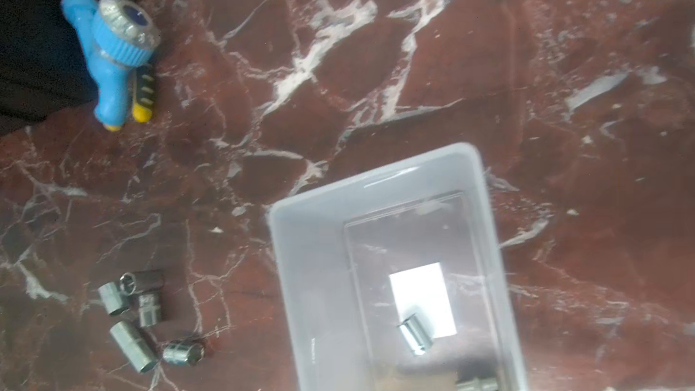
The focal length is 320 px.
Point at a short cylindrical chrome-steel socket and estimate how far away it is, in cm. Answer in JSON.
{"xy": [126, 334], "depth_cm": 28.7}
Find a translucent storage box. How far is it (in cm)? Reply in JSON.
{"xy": [387, 240], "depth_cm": 22.6}
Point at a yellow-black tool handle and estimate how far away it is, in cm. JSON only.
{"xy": [145, 81], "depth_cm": 27.7}
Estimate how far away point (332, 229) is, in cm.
22.7
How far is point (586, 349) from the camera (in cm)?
19.3
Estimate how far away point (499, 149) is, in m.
0.205
